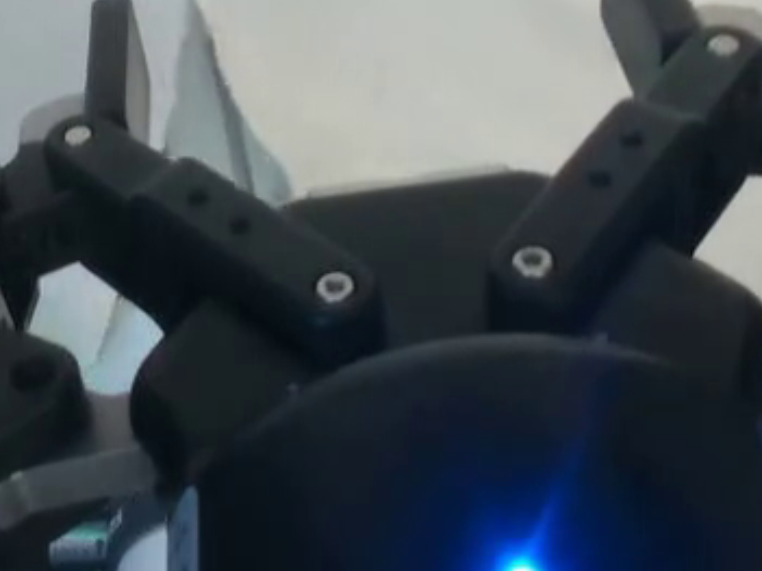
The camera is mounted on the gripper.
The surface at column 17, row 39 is 0.0 centimetres above the table.
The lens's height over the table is 49.2 centimetres.
